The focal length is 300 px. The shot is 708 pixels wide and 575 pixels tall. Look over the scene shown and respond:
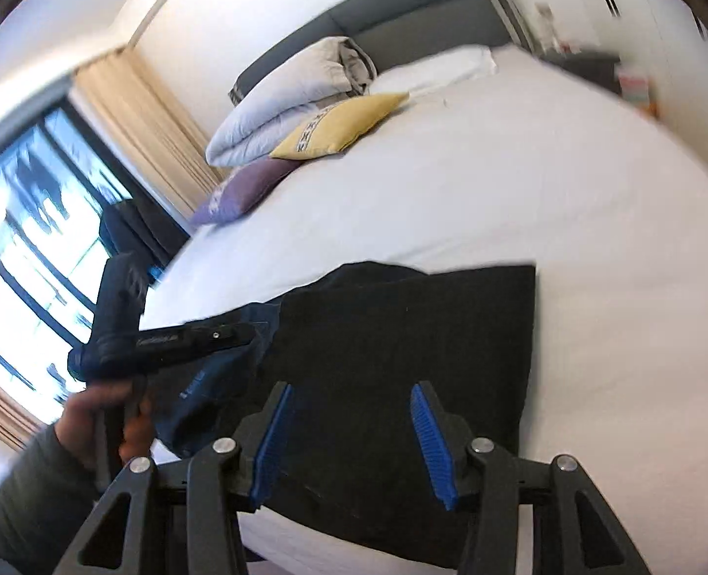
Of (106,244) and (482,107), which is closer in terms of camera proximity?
(482,107)

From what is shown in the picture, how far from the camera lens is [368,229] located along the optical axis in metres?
0.455

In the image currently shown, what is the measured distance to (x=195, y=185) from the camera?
193.3cm

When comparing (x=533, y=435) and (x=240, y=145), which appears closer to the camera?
(x=533, y=435)

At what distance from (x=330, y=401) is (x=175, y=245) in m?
1.851

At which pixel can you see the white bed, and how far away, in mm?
(523, 181), 337 mm

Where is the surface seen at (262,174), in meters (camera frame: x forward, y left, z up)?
(0.991, 0.322, 0.406)

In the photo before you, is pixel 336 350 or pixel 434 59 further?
pixel 434 59

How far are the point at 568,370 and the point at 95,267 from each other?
2.876 metres

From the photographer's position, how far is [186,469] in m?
0.067

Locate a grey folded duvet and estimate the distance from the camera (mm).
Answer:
(297, 92), 1178 mm

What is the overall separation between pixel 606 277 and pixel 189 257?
1.264 m

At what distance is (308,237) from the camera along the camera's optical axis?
55.7 centimetres

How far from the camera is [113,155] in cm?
151.8

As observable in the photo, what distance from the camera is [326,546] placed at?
0.534 ft

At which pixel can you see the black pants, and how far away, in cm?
(400, 352), 23.0 cm

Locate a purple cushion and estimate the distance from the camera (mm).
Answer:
(248, 191), 950 mm

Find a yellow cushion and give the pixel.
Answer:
(346, 122)

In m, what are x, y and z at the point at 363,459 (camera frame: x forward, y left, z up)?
(0.186, -0.007, -0.119)

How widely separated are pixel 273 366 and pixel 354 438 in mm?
122

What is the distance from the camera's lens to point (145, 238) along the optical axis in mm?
1534

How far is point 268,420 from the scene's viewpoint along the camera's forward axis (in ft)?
0.294
